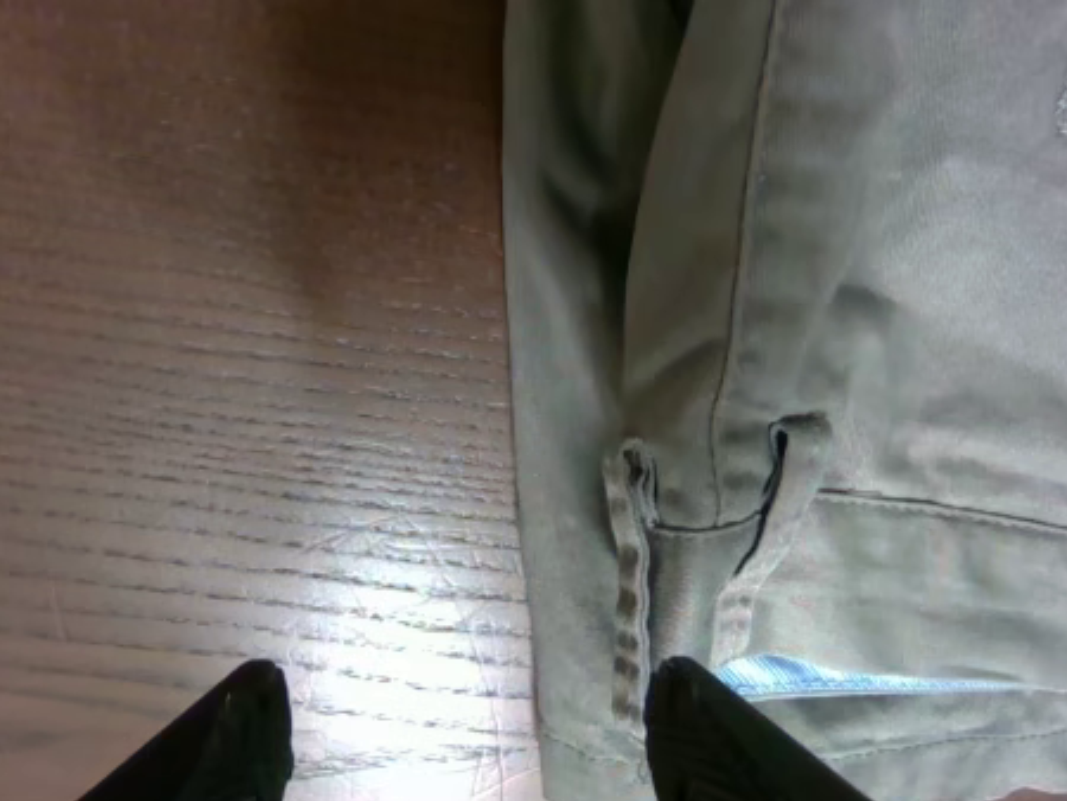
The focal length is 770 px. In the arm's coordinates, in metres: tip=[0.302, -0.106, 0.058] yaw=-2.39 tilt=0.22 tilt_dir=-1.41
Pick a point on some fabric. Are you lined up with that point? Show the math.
Fabric: at (861, 204)
Going straight down, the gripper lands at: (427, 498)
Gap right in the image ~ 0.081 m
Gap up in the image ~ 0.061 m
Image right, in the arm's axes = (cos(yaw), sin(yaw)) = (cos(-2.39), sin(-2.39)) = (-0.731, -0.683)
Image up, in the arm's axes = (-sin(yaw), cos(yaw)) = (0.683, -0.731)
Move = gap right * image right + gap up * image up = 0.081 * (-0.731, -0.683) + 0.061 * (0.683, -0.731) = (-0.018, -0.100) m
Goal = tip + move = (0.302, -0.106) + (-0.018, -0.100) = (0.284, -0.206) m
Distance to move = sqrt((-0.018)**2 + (-0.100)**2) = 0.102 m
Lined up (within 0.02 m)? 0.102 >= 0.02, so no
